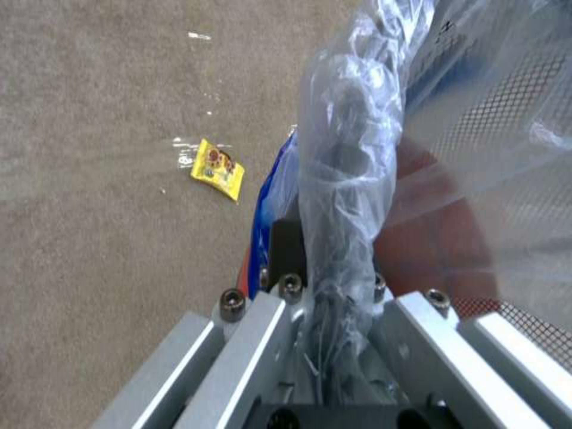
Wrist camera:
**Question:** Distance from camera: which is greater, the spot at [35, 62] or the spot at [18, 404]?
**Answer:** The spot at [35, 62].

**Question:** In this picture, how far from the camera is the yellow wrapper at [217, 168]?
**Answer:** Approximately 49 cm.

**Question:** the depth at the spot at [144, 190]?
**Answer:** Approximately 44 cm.

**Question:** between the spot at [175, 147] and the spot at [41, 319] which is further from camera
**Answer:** The spot at [175, 147].

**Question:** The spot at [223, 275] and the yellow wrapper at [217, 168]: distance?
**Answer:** Approximately 14 cm.

